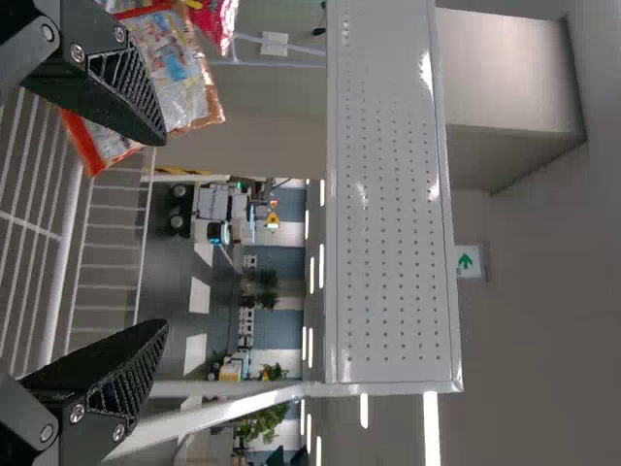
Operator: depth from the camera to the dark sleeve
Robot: I can't find the dark sleeve in this picture.
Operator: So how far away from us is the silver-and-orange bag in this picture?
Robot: The camera is 52.1 cm from the silver-and-orange bag.
